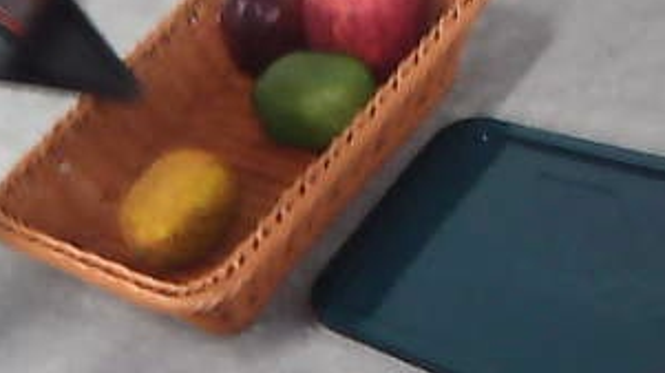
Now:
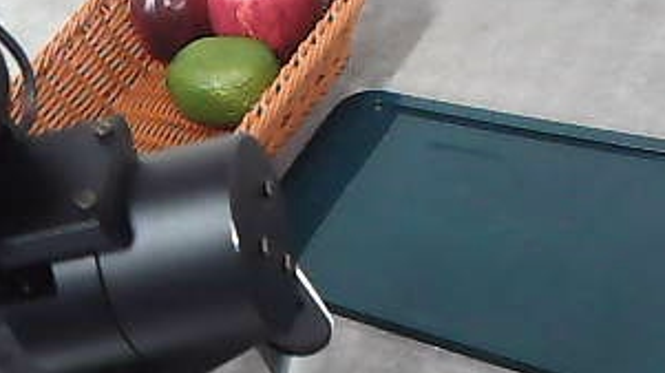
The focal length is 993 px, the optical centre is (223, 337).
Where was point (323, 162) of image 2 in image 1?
[419, 195]
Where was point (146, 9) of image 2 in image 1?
[237, 19]
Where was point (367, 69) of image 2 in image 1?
[475, 92]
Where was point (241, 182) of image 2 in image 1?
moved
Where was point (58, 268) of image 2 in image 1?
moved
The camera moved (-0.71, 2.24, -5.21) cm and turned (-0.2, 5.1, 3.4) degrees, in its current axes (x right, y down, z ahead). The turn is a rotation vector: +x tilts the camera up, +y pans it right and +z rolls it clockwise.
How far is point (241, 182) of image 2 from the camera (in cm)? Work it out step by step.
Match in image 1: it moved, so can't triangulate
Depth ≈ 26.2 cm
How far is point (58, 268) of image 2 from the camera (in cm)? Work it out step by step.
Match in image 1: it moved, so can't triangulate
Depth ≈ 25.9 cm
